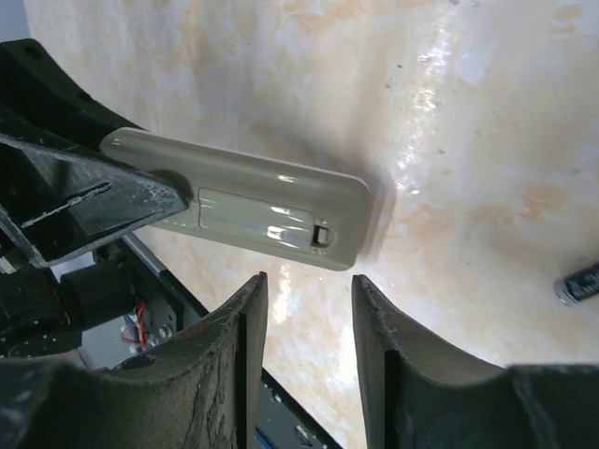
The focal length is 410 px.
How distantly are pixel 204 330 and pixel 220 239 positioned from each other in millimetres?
110

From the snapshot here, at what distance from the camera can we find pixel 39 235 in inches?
7.87

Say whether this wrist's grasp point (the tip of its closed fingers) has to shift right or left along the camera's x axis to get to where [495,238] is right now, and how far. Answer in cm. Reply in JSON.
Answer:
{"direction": "right", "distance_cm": 7.2}

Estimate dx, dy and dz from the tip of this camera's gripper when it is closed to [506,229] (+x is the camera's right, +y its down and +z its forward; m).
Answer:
(0.075, -0.020, 0.000)

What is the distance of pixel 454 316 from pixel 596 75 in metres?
0.11

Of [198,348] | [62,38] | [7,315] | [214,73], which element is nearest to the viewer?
[198,348]

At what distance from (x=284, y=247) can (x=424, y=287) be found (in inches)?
2.66

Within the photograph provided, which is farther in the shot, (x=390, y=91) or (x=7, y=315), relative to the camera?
(x=7, y=315)

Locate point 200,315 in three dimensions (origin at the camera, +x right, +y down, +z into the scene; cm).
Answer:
(-8.7, 8.1, 36.2)

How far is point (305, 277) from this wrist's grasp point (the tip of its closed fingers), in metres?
0.10

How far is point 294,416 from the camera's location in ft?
0.97

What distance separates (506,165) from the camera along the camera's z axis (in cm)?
14.3

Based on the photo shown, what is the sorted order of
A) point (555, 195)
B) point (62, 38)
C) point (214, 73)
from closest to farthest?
point (555, 195)
point (214, 73)
point (62, 38)

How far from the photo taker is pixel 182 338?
0.296 ft

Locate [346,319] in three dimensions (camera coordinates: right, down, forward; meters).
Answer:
(0.027, 0.054, 0.229)

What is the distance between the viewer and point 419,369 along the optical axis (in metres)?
0.07

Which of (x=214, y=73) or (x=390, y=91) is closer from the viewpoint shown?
(x=390, y=91)

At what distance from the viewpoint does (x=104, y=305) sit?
0.41 metres

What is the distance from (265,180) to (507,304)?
4.47 inches

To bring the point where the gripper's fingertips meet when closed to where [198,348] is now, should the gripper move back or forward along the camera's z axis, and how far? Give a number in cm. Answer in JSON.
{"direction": "back", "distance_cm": 6.6}

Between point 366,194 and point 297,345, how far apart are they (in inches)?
5.38

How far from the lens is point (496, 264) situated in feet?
0.51

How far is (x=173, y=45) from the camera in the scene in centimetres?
28.1

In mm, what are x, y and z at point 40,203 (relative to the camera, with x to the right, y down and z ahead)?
(-125, -10, 201)

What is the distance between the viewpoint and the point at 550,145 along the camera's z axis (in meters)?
0.13

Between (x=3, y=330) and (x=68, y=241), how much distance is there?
200 mm

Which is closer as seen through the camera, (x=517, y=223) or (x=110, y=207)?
(x=517, y=223)
